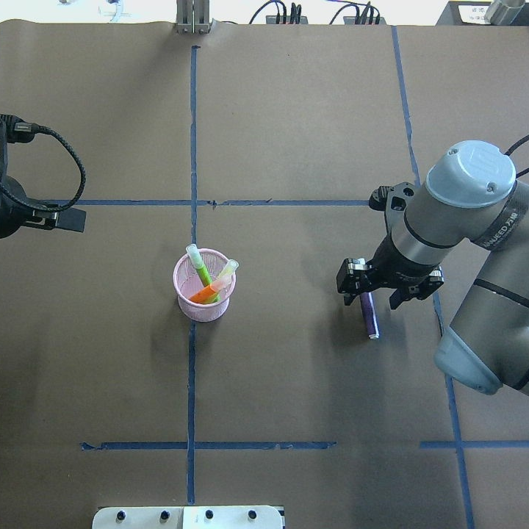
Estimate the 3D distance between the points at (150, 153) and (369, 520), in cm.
68.6
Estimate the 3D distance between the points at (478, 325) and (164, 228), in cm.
50.7
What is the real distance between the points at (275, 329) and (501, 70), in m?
0.70
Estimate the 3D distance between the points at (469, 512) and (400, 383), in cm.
19.5
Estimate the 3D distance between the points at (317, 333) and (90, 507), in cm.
42.3
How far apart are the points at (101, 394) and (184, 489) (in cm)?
18.4
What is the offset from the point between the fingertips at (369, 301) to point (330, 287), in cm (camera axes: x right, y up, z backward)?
-5.3, 2.1, -3.0
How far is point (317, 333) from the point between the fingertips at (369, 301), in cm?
9.6
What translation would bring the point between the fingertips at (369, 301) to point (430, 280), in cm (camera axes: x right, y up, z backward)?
6.3, 3.6, 7.7
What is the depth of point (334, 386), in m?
0.79
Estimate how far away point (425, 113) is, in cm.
97.1
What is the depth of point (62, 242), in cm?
86.9
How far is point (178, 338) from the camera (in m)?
0.82
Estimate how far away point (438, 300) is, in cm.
83.3
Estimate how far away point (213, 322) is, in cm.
82.4
